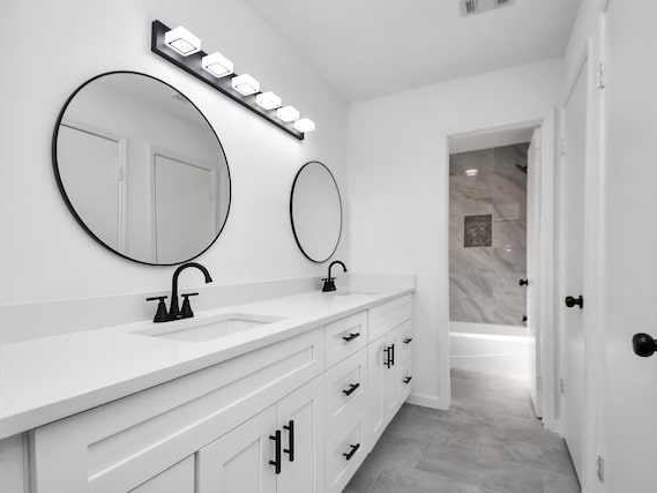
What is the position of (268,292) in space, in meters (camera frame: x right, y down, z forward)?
(-0.33, 0.26, 1.92)

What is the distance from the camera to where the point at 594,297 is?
1.39m

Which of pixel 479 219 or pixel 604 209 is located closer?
pixel 604 209

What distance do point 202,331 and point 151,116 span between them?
87 centimetres

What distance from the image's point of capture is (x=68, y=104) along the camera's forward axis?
1.10 metres

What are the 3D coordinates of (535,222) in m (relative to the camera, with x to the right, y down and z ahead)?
(1.52, -0.18, 2.50)

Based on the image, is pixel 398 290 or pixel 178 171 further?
pixel 398 290

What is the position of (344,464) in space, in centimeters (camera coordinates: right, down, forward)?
(7, 95, 150)

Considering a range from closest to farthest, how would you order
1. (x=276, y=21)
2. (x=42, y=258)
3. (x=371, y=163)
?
(x=42, y=258) < (x=276, y=21) < (x=371, y=163)

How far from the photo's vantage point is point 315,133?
8.12 ft

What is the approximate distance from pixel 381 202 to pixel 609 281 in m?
1.70

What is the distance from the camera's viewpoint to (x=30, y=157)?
3.34 feet

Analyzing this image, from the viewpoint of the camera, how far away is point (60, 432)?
0.58 metres

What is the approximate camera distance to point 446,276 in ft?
8.35

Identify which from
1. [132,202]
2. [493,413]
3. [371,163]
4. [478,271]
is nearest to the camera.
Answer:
[132,202]

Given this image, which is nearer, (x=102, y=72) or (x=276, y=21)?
(x=102, y=72)

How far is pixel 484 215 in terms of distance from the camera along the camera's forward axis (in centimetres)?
407

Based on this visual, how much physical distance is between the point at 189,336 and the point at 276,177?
3.48ft

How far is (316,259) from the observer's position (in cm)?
243

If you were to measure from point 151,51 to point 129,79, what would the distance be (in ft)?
0.55

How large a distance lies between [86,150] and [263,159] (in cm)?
93

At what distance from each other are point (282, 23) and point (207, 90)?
28.9 inches

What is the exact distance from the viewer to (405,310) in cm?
245
